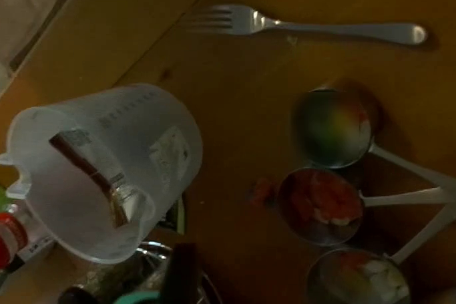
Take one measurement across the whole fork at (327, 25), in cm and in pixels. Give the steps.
Actual size ≈ 18.6 cm
Edges: (187, 16), (427, 32)
Apparent size = √((427 − 187)² + (32 − 16)²) = 241 px
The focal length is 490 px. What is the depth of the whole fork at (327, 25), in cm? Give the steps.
Distance = focal length × actual size ÷ apparent size = 490 × 18.6 ÷ 241 = 37.8 cm
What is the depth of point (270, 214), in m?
0.464
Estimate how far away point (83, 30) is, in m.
0.456
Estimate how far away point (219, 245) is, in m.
0.519
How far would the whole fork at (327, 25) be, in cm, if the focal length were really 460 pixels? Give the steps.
Distance = focal length × actual size ÷ apparent size = 460 × 18.6 ÷ 241 = 35.5 cm
